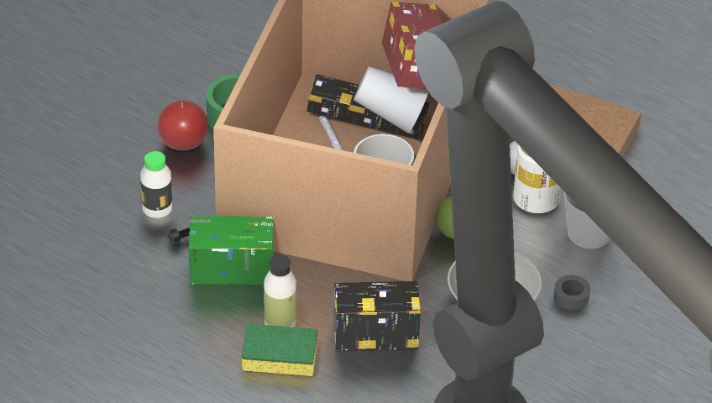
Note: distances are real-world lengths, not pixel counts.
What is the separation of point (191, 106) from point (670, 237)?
1.15 m

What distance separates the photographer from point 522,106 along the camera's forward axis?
9.350 feet

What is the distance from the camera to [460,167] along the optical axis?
3006 mm

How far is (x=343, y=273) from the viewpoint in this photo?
139.20 inches

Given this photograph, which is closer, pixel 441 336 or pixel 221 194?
pixel 441 336

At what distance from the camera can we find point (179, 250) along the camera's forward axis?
11.686 ft

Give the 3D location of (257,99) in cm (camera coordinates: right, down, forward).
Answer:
(-14.6, -15.1, 359.9)

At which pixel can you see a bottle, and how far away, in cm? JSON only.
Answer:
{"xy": [280, 293], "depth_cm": 338.4}

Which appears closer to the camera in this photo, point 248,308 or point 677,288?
point 677,288

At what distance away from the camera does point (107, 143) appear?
372.7cm

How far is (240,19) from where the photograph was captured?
3.95 meters

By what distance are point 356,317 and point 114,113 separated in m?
0.62

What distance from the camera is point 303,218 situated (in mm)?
3501

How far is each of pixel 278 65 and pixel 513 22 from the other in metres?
0.82

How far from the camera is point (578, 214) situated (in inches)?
138.91

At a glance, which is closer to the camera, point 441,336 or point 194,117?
point 441,336

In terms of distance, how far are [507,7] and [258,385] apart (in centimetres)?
73.3

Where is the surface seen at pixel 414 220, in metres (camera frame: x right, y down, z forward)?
(0.083, 0.027, 3.439)
